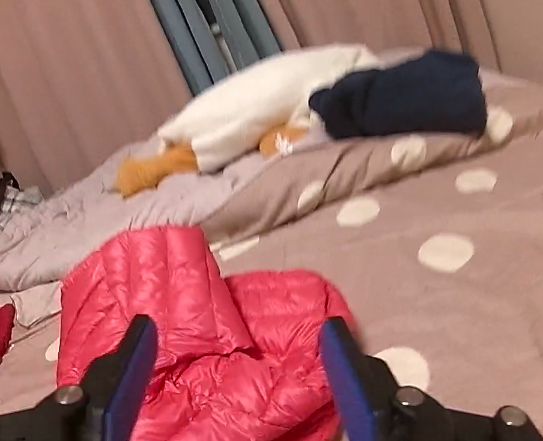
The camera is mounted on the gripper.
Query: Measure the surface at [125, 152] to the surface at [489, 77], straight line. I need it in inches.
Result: Straight line: 48.0 inches.
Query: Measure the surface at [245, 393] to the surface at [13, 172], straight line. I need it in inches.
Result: Straight line: 68.7 inches.
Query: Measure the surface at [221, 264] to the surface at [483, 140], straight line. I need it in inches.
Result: Straight line: 19.2 inches.
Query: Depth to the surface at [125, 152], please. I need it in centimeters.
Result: Roughly 130.6 centimeters.
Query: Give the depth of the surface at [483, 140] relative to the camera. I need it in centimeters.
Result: Close to 55.0 centimeters.
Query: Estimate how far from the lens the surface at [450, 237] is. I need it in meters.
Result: Its depth is about 0.420 meters.
